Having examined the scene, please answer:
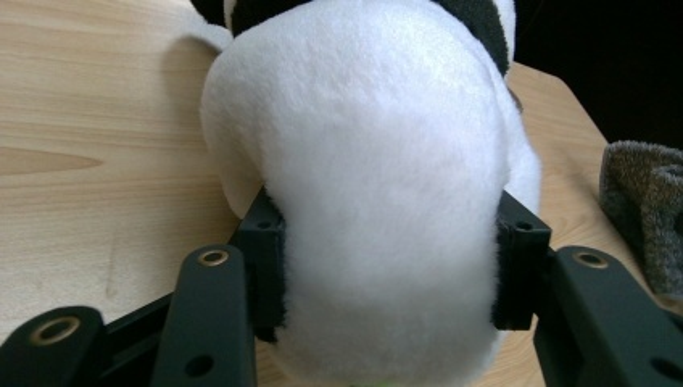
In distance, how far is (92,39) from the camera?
171 millimetres

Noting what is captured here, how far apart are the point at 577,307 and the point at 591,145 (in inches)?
23.07

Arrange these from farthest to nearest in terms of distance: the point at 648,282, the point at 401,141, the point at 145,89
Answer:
the point at 648,282 > the point at 145,89 > the point at 401,141

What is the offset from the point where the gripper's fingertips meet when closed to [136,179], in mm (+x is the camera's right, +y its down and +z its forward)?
(-98, -12, 36)

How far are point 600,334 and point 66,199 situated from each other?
6.46 inches

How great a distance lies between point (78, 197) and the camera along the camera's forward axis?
133 mm

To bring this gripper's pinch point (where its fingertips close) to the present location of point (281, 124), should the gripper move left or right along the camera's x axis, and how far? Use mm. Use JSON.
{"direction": "left", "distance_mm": 24}

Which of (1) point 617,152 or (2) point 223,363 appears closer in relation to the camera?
(2) point 223,363

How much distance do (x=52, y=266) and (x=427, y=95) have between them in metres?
0.134

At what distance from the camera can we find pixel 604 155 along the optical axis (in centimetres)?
42.0

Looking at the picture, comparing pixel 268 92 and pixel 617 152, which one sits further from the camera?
pixel 617 152

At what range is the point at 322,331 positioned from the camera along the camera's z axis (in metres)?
0.079

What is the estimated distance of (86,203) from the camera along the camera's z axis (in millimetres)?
134

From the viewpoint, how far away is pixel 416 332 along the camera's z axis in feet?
0.252

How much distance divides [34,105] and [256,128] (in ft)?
0.400

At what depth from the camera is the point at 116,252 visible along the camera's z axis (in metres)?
0.131

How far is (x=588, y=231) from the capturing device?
1.192 feet

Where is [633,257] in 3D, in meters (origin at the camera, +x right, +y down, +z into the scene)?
(0.333, 0.073, 0.392)

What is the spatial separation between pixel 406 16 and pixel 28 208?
5.57 inches

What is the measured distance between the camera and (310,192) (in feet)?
0.256

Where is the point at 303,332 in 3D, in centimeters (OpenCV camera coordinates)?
(-0.8, 3.2, 8.0)

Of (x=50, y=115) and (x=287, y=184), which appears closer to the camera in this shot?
(x=287, y=184)

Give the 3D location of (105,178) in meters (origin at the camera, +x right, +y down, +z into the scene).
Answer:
(-0.096, -0.006, 0.142)

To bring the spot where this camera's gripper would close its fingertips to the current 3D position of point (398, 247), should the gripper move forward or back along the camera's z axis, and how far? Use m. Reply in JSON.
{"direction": "back", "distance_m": 0.038}

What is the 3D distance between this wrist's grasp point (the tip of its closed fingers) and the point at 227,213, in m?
0.080

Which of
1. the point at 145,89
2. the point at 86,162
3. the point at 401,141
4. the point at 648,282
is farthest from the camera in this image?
the point at 648,282
